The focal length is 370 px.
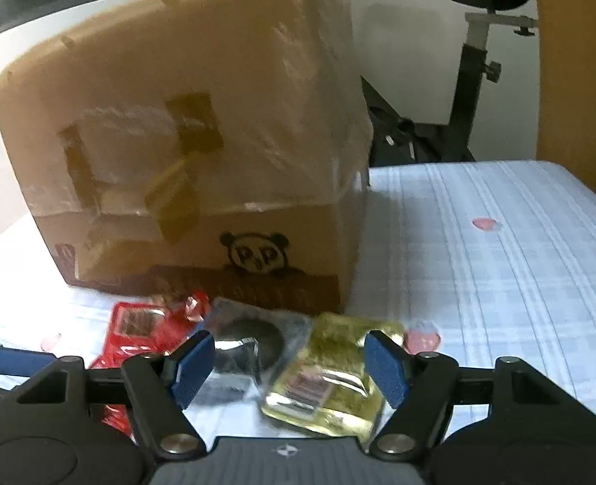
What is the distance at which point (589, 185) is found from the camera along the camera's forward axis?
0.399 meters

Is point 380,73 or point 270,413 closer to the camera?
point 270,413

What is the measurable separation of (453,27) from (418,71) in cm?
21.3

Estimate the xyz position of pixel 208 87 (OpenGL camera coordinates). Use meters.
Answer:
(-0.046, 0.080, -0.172)

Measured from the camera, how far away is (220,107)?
177 mm

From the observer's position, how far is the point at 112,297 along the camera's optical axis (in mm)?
295

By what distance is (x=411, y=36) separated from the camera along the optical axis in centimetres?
106.2

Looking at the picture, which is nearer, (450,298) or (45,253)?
(450,298)

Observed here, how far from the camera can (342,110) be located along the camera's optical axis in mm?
212

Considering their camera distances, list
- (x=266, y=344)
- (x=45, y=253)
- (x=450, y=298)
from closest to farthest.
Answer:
(x=266, y=344)
(x=450, y=298)
(x=45, y=253)

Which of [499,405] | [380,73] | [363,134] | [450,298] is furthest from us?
[380,73]

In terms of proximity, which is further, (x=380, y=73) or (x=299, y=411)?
(x=380, y=73)

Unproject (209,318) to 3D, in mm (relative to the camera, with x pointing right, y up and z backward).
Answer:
(-57, -49, -230)

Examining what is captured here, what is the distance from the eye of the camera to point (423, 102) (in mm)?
1152

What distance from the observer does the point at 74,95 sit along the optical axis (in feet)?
0.629

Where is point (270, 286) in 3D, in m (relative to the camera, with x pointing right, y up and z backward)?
(-0.018, -0.029, -0.240)

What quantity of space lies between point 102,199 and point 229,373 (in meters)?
0.149

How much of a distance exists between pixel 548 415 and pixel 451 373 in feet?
0.097

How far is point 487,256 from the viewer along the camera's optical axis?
26.4cm

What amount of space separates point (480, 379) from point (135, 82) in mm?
211

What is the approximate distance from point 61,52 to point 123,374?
21.2 cm

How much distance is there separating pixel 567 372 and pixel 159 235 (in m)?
0.269

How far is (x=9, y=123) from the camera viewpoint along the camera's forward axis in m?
0.222
